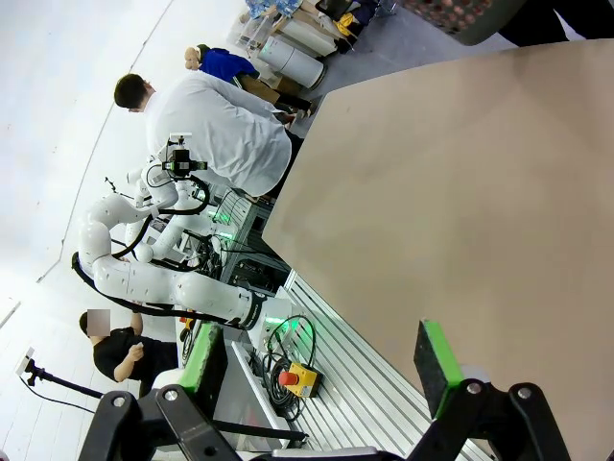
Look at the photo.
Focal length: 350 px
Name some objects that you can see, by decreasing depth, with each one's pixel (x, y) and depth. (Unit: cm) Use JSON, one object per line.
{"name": "white cylindrical bin", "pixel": [307, 71], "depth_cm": 338.0}
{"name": "yellow emergency stop box", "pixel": [309, 380], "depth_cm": 86.1}

